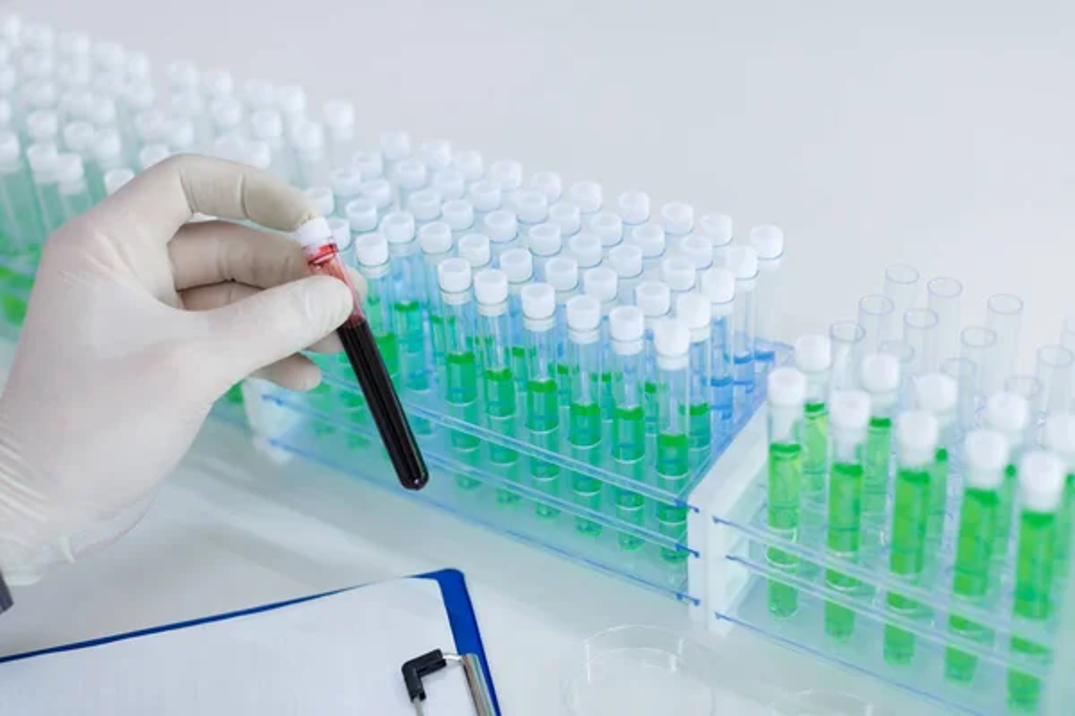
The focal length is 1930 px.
Query: check: width of the test tube at column 909, row 525 < 27 mm?
Result: yes
Query: What is the depth value of the clear plastic test tube at column 946, row 314? (Unit: millimeters) Roughly is fine. Tell me briefly.
Result: The camera is 796 mm from the clear plastic test tube at column 946, row 314.
Query: What's the distance from my viewpoint to the test tube at column 909, row 525? (Unit: millimeters) Roughly is fine. Tell me briefly.
Result: It's roughly 725 mm from the lens.
